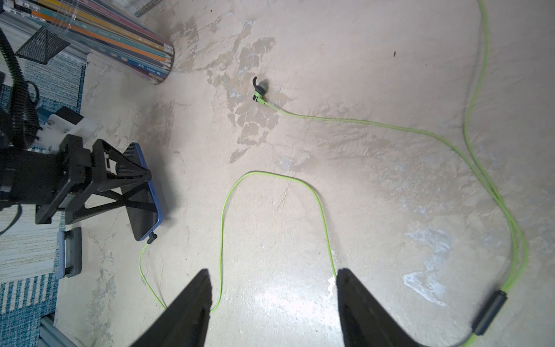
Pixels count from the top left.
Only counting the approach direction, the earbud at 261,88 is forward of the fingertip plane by 22.0 cm.
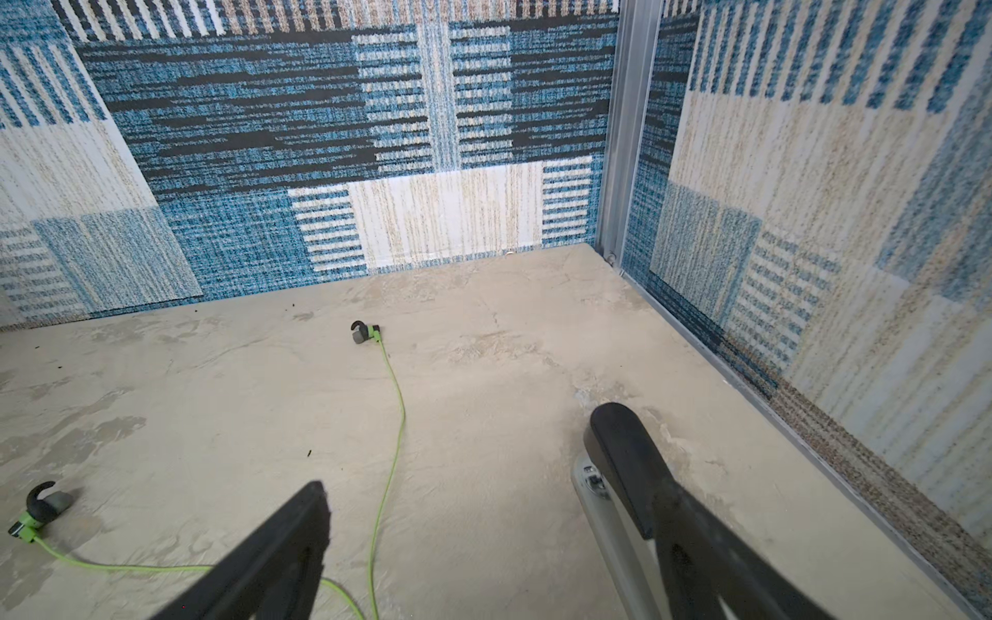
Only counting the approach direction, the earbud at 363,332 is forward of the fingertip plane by 24.0 cm.
